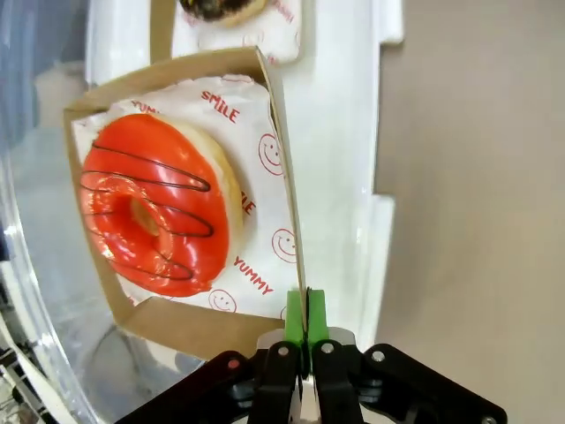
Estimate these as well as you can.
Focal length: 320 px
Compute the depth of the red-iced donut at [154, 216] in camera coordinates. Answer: The red-iced donut at [154, 216] sits about 13 centimeters away.
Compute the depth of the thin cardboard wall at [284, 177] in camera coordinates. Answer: The thin cardboard wall at [284, 177] sits about 12 centimeters away.
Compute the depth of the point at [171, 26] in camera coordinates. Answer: The point at [171, 26] sits about 24 centimeters away.
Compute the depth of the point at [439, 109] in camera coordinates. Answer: The point at [439, 109] sits about 20 centimeters away.
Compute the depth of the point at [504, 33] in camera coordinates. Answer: The point at [504, 33] sits about 16 centimeters away.
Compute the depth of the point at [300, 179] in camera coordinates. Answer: The point at [300, 179] sits about 25 centimeters away.
